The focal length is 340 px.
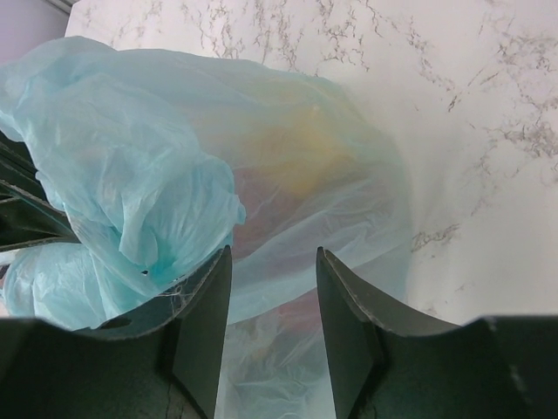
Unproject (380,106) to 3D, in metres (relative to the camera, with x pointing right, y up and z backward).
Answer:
(0.091, 0.091, -0.300)

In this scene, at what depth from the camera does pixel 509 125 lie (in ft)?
0.80

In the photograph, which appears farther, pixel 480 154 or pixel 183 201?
pixel 480 154

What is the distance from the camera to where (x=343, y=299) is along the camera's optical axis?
0.305 ft

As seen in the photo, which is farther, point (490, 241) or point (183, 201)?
point (490, 241)

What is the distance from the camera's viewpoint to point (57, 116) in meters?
0.12

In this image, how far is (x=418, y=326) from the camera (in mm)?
70

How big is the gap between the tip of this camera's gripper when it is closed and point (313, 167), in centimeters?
13.6

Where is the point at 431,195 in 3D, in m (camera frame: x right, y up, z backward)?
(0.119, 0.011, -0.263)

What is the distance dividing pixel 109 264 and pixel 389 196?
0.21m

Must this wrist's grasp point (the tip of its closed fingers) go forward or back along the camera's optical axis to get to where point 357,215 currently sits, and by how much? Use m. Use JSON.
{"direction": "forward", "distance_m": 0.119}

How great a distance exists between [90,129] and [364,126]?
0.765 ft

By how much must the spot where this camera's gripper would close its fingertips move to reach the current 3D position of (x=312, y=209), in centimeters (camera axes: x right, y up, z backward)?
(2.9, 2.2, -11.5)

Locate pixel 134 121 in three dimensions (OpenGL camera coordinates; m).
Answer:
(-0.055, 0.034, -0.130)

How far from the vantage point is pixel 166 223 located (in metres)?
0.13

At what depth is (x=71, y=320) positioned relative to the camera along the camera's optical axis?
14.6 centimetres

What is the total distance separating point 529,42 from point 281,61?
0.23 meters

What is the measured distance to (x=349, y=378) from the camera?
86mm

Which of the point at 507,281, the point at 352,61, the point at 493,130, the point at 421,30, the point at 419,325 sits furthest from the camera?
the point at 352,61

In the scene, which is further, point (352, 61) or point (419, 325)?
point (352, 61)

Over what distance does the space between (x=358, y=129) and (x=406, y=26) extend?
0.337ft

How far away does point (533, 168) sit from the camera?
0.23 metres

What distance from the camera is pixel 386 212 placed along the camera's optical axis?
271 millimetres

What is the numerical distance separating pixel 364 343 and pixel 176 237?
0.09 m

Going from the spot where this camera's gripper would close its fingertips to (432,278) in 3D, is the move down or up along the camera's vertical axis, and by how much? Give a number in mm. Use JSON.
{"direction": "down", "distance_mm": 30}

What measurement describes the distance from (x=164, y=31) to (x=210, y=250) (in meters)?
0.50

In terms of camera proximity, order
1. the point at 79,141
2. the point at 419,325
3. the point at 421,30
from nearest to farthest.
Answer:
1. the point at 419,325
2. the point at 79,141
3. the point at 421,30
